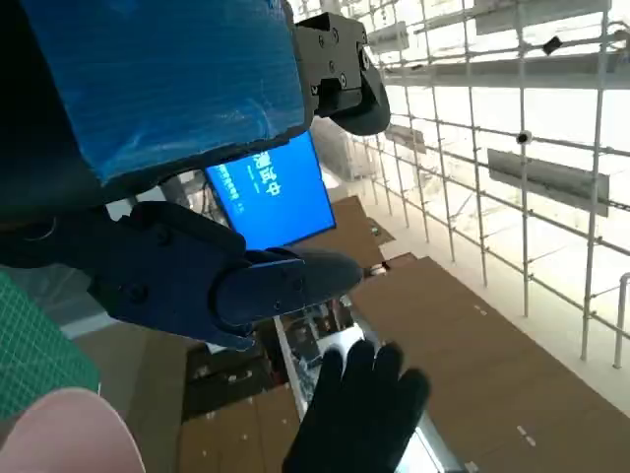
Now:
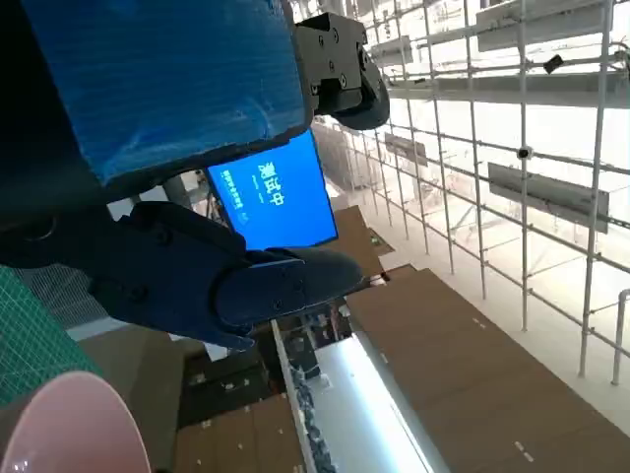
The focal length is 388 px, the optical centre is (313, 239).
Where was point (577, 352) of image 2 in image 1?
[579, 336]
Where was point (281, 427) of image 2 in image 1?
[284, 417]
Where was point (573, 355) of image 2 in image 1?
[575, 339]
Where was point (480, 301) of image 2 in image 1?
[481, 287]
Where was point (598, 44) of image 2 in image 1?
[597, 25]
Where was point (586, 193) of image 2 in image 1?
[586, 177]
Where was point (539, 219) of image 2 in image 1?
[540, 204]
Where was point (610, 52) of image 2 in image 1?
[610, 32]
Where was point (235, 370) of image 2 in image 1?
[238, 361]
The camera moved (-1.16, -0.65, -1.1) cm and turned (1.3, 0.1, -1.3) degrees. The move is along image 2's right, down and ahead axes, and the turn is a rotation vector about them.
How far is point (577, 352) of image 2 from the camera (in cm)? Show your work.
Match in image 1: (579, 336)
Lens distortion: small
Corrected for the turn = (579, 336) rotated by (-1.3, -0.1, 1.3) degrees = (577, 351)
Shift in y = 351 - 352 = -1 px, too small to triangulate
Depth ~ 276.7 cm
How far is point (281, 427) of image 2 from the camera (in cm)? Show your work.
Match in image 1: (284, 417)
Lens distortion: small
Corrected for the turn = (284, 417) rotated by (-1.3, -0.1, 1.3) degrees = (279, 427)
Shift in x = 279 - 281 = -2 px, too small to triangulate
Depth ~ 269.9 cm
